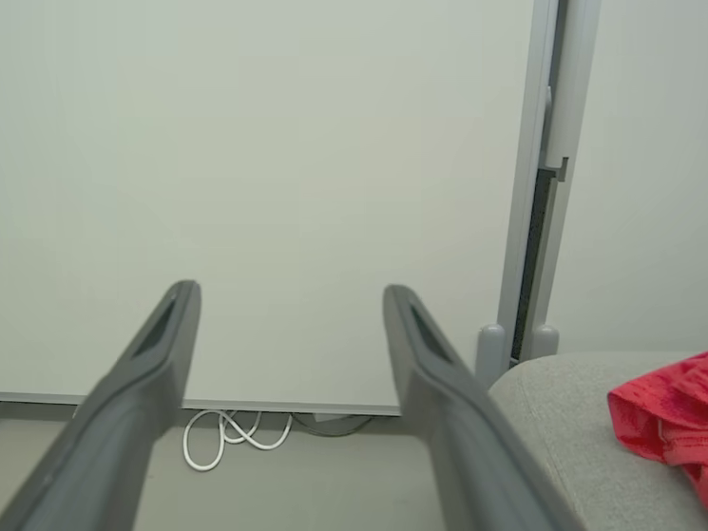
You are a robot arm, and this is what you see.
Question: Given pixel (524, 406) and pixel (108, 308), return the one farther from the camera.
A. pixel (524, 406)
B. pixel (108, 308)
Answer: B

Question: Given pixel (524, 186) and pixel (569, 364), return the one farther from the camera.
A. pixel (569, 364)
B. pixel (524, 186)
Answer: B

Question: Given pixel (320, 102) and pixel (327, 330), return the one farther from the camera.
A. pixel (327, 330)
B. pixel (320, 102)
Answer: A

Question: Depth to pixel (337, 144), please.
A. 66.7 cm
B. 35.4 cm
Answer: A

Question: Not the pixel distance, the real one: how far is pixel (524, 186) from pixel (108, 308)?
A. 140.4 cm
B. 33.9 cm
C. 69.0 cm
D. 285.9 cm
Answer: C

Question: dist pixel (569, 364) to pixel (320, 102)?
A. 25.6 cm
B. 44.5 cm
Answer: B

